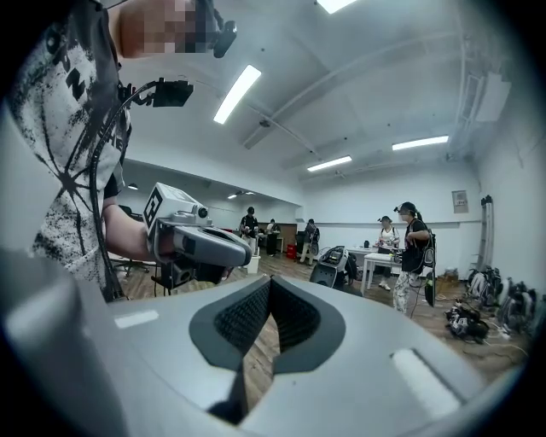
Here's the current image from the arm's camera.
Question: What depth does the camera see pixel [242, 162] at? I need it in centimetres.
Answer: 356.1 centimetres

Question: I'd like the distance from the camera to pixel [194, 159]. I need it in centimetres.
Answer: 268.9 centimetres

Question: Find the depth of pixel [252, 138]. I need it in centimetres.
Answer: 324.8 centimetres

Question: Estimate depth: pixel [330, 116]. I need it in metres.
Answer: 2.224 metres

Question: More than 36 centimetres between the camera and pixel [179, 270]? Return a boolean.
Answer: False

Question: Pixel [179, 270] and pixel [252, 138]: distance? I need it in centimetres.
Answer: 381.8 centimetres

